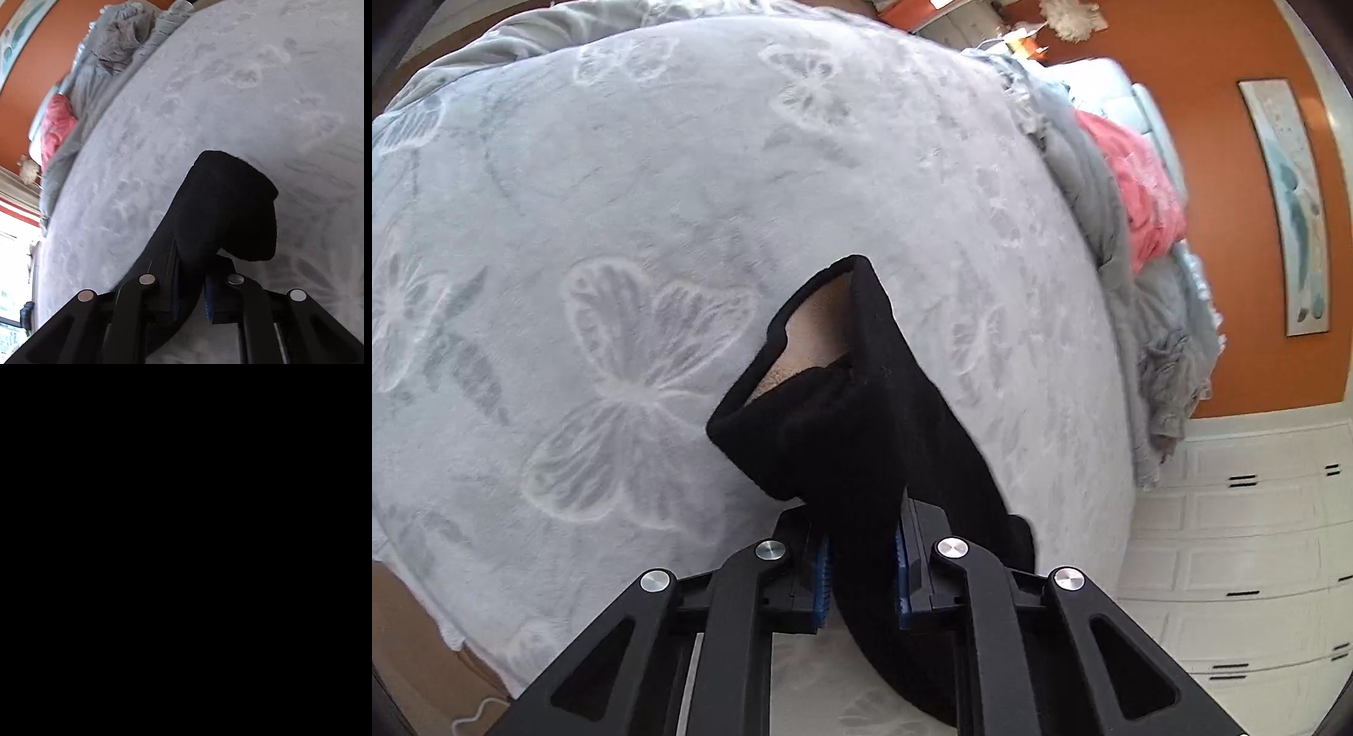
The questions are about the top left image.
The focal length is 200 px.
**What's the length of the vector from pixel <70, 233> to pixel <308, 158>? (in centimeters)**
66.5 centimeters

**What is the distance between pixel <299, 208> and pixel <349, 265>, measured point to point? (in centimeters)**
6.5 centimeters

**How far away does pixel <358, 230> sit from the point where this was shot? (in centimeters)**
10.1 centimeters

**camera to pixel <70, 233> distance pls
(in centimeters)**
57.9 centimeters

**What's the depth of pixel <349, 265> in this frame? (in centimeters)**
9.6 centimeters

